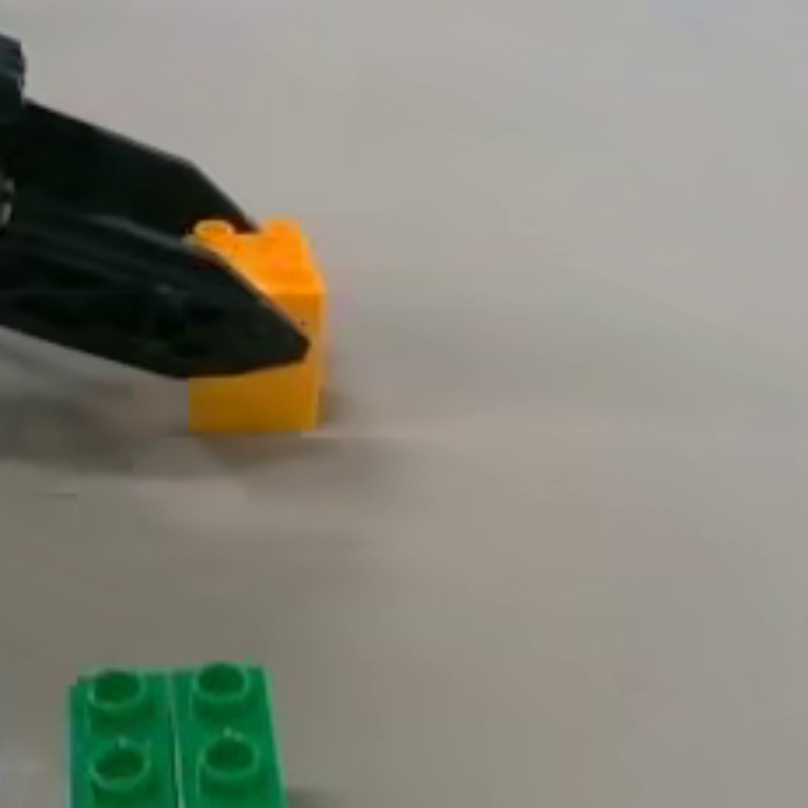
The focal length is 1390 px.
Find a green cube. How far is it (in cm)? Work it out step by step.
Position in the image: (120, 708)
Endpoints: (71, 792), (176, 792)
Size in pixels = 176 - 71 = 105 px
Physical size ≈ 1.5 cm
Depth = focal length · physical size / size in pixels = 1390 · 1.5 / 105 = 19.9 cm
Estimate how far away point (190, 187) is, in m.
0.33
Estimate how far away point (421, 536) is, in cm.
30.0
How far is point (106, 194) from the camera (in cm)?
31.8
